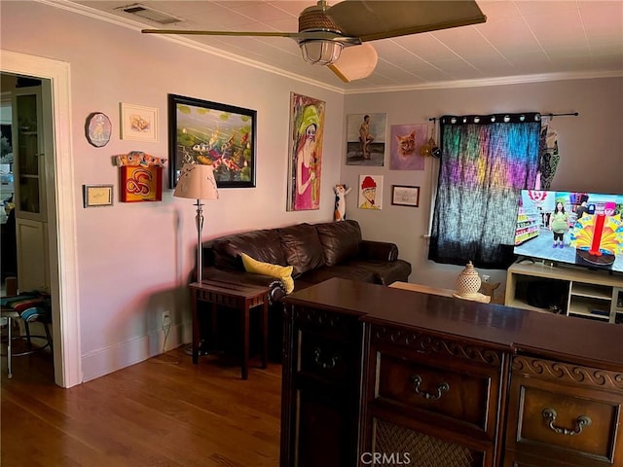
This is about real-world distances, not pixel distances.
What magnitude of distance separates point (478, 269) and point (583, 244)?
1158mm

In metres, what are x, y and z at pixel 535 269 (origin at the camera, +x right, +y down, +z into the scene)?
(2.11, 0.33, 4.53)

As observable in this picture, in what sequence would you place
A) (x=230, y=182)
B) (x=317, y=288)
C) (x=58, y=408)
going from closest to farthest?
(x=317, y=288)
(x=58, y=408)
(x=230, y=182)

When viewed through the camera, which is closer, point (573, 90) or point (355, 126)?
point (573, 90)

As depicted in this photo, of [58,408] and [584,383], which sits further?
[58,408]

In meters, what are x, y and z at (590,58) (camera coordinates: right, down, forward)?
(2.32, -1.45, 4.01)

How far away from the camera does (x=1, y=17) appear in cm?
266

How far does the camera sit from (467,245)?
5.24m

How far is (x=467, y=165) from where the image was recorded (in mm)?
5152

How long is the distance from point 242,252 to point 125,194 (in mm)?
1045

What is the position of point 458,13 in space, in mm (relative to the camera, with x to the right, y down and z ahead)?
(505, -755, 1653)

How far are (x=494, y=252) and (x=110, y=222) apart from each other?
3.75 metres

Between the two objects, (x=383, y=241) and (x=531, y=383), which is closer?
(x=531, y=383)

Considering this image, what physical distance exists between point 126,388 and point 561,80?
15.3ft

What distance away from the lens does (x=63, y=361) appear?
320 cm

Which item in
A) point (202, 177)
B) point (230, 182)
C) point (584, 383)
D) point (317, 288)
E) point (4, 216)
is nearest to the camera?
point (584, 383)

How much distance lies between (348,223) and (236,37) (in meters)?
2.68

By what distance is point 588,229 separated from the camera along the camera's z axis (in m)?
4.27

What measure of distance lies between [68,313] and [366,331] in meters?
2.39

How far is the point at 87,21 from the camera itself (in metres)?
3.10

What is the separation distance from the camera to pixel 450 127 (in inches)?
206

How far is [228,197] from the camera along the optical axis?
173 inches

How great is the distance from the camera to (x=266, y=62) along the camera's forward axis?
4500mm
